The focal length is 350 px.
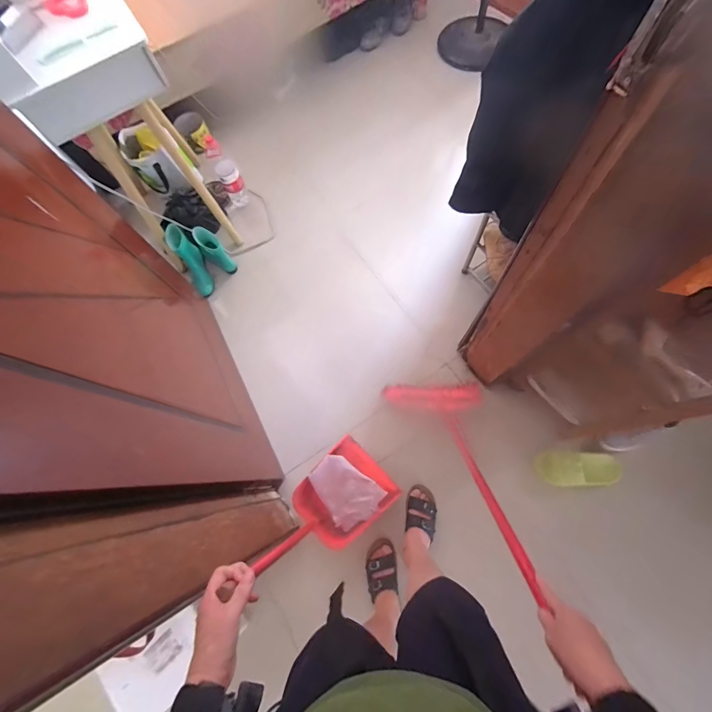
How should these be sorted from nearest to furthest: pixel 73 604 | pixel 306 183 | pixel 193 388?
pixel 73 604 < pixel 193 388 < pixel 306 183

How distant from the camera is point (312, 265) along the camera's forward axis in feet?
5.158

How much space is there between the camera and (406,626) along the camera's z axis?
61.2 cm

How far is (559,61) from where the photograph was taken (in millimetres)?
581

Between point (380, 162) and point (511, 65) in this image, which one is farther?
point (380, 162)

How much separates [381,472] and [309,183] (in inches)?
48.74

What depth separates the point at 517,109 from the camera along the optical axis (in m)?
0.651

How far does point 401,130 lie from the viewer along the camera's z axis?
5.167 ft

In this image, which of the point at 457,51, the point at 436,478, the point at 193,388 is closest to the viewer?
the point at 193,388

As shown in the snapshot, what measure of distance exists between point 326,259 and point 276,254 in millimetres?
249

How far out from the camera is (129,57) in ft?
2.832

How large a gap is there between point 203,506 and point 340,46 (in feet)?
6.622

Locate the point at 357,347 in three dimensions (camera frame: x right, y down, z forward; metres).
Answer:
(0.005, -0.038, 1.473)

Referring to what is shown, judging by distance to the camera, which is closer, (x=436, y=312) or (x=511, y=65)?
(x=511, y=65)

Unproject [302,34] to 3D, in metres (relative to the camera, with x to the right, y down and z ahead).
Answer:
(-0.224, -1.351, 1.463)

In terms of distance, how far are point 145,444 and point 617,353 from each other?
38.69 inches

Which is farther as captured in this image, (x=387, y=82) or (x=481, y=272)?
(x=387, y=82)

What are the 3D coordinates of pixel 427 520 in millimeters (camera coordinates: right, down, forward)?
(216, 494, 1044)

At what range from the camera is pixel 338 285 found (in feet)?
4.945

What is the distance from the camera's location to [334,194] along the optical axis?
151.6 centimetres

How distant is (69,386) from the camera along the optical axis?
20.51 inches

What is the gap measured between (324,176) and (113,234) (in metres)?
0.879

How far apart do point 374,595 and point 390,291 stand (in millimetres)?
1046
